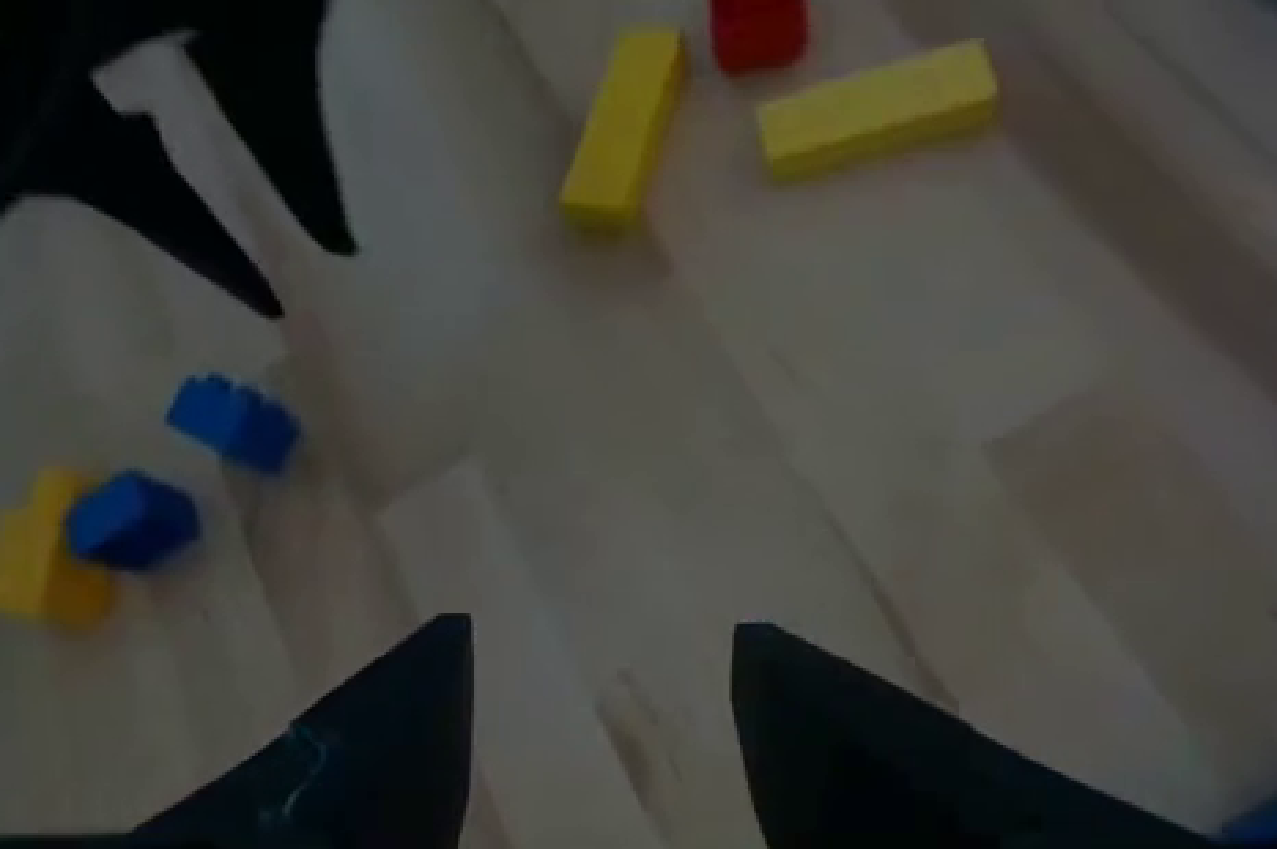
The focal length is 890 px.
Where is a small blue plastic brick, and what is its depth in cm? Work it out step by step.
Pixel: (132, 518)
Endpoints: (83, 555), (179, 491)
Span in the image = sqrt((179 - 83)^2 + (555 - 491)^2) = 115 px
Real span ≈ 4.0 cm
Depth = focal length * real span / span in the image = 890 * 4.0 / 115 = 31.0 cm
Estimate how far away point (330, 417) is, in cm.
33.7
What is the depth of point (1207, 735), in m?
0.23
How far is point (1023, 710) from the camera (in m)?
0.24
